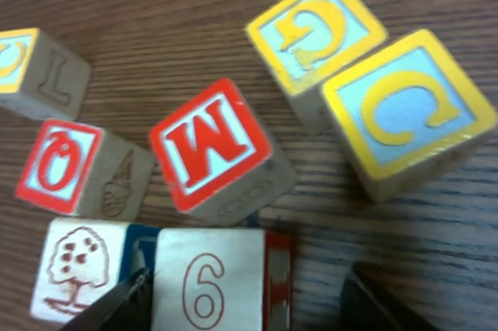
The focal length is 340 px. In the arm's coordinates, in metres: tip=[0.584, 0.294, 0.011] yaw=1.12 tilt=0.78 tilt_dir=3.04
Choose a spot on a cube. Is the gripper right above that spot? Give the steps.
Cube: pixel (318, 29)
Spot straight below the gripper: (246, 286)
Error right in the picture ~ 0.025 m
Error up in the picture ~ 0.069 m
Picture right, in the arm's axes = (cos(yaw), sin(yaw)) = (cos(1.12), sin(1.12)) = (0.436, 0.900)
Picture up, in the arm's axes = (-sin(yaw), cos(yaw)) = (-0.900, 0.436)
Move = error right * picture right + error up * picture up = 0.025 * (0.436, 0.900) + 0.069 * (-0.900, 0.436) = (-0.051, 0.053) m
Target = tip + move = (0.584, 0.294) + (-0.051, 0.053) = (0.533, 0.347) m
Length of the move = sqrt((-0.051)**2 + 0.053**2) = 0.074 m
Lined up (within 0.02 m)? 0.074 >= 0.02, so no
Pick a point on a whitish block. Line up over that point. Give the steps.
Whitish block: pixel (32, 75)
Spot straight below the gripper: (246, 286)
Error right in the picture ~ -0.091 m
Error up in the picture ~ 0.079 m
Picture right, in the arm's axes = (cos(yaw), sin(yaw)) = (cos(1.12), sin(1.12)) = (0.436, 0.900)
Picture up, in the arm's axes = (-sin(yaw), cos(yaw)) = (-0.900, 0.436)
Move = error right * picture right + error up * picture up = -0.091 * (0.436, 0.900) + 0.079 * (-0.900, 0.436) = (-0.111, -0.047) m
Target = tip + move = (0.584, 0.294) + (-0.111, -0.047) = (0.473, 0.247) m
Length of the move = sqrt((-0.111)**2 + (-0.047)**2) = 0.121 m
Lined up already (within 0.02 m)? 0.121 >= 0.02, so no
